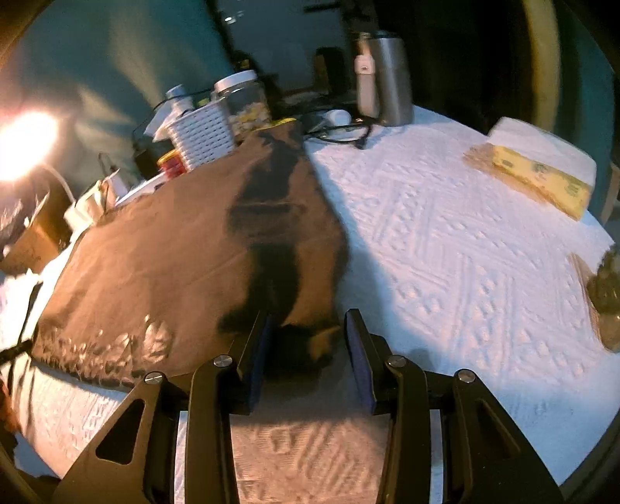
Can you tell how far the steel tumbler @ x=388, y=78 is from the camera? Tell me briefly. About 26.6 cm.
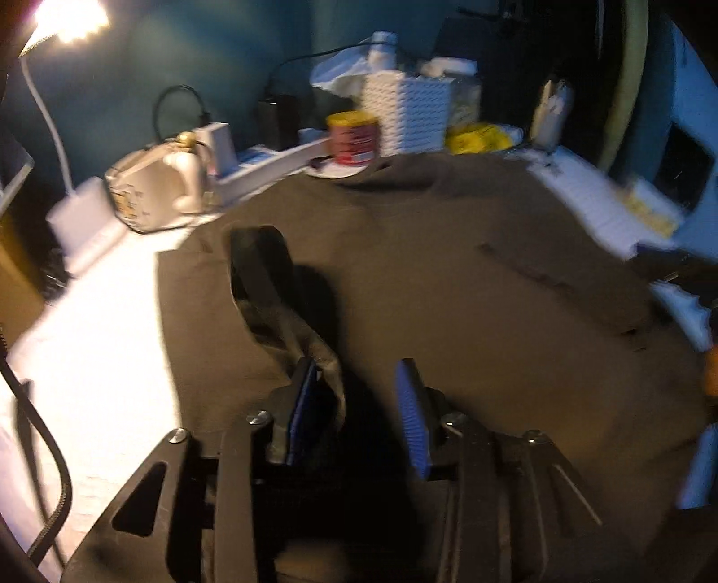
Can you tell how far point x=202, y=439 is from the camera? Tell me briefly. About 6.9 cm.
